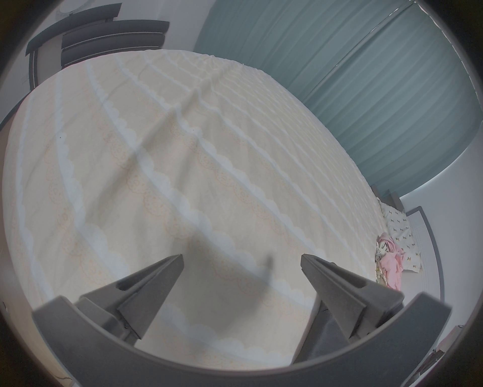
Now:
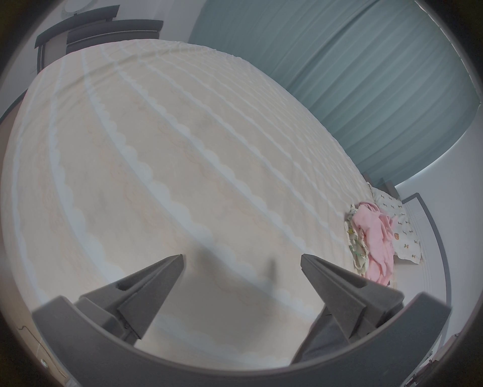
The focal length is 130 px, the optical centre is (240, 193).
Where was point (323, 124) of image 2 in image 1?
[337, 140]
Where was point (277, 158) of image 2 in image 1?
[351, 238]
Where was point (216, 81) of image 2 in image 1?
[293, 143]
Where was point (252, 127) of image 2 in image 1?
[337, 213]
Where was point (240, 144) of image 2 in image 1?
[340, 244]
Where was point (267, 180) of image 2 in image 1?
[351, 266]
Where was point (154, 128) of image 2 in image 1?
hidden
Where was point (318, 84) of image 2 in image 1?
[336, 100]
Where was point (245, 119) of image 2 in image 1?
[332, 206]
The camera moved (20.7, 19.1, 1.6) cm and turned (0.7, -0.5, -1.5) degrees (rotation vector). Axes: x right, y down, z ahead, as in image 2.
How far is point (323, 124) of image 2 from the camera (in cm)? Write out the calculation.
Same point in image 1: (337, 140)
Lens distortion: too large to triangulate
Depth ~ 112.0 cm
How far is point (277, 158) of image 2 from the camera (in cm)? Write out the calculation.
Same point in image 1: (351, 238)
Lens distortion: too large to triangulate
Depth ~ 23.7 cm
